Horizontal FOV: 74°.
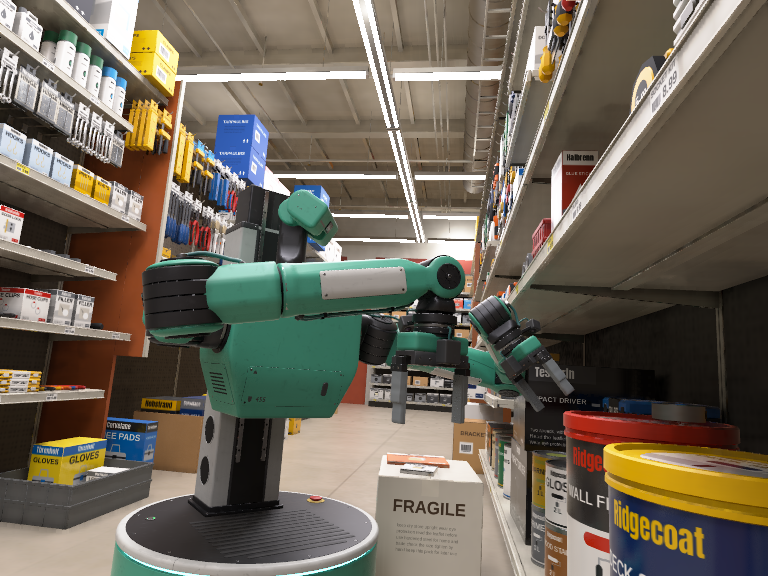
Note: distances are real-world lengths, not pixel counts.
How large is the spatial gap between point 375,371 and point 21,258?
7775mm

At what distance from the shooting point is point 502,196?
242.3cm

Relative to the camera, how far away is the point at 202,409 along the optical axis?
114.14 inches

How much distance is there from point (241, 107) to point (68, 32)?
188.91 inches

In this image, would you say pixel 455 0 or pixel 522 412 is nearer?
pixel 522 412

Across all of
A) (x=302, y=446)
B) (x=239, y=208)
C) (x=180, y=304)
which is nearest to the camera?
(x=180, y=304)

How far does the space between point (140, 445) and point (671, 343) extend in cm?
235.4

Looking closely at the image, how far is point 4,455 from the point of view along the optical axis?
2.340m

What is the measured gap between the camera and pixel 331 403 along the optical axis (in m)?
1.174

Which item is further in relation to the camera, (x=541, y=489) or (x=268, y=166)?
(x=268, y=166)

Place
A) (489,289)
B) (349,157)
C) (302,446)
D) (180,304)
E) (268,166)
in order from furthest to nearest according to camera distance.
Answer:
(268,166) > (349,157) > (302,446) > (489,289) > (180,304)

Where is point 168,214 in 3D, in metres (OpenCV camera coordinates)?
(-1.157, -0.395, 2.716)

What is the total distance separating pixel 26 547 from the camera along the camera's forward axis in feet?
5.297

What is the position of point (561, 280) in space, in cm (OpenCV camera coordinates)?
(41.2, -1.7, 117.3)

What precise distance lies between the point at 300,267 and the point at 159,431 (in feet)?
8.581

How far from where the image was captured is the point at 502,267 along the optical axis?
92.00 inches

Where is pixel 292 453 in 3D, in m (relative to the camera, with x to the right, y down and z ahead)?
(-0.664, 1.200, 3.669)

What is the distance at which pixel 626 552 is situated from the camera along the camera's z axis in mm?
595

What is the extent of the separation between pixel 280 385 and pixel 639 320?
1245 millimetres

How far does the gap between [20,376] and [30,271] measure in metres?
0.677

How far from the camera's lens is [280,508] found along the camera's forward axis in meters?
1.268

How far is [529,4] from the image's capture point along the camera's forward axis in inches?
57.70
